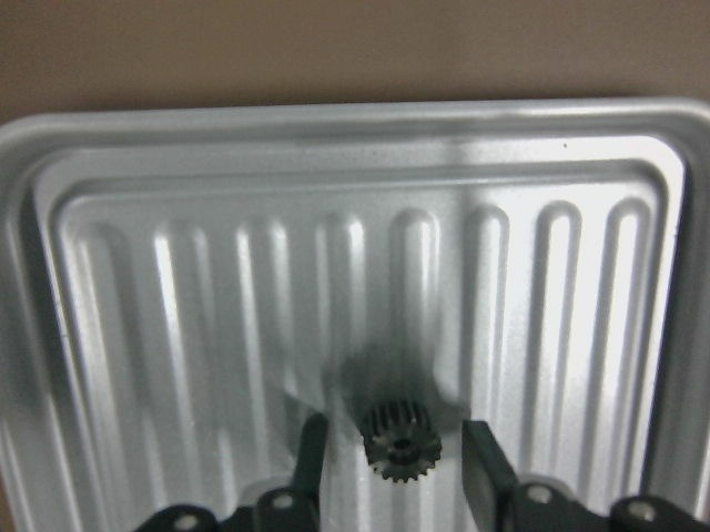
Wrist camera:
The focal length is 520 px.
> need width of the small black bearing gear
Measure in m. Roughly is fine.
0.02 m
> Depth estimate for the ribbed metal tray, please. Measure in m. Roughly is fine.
0.14 m
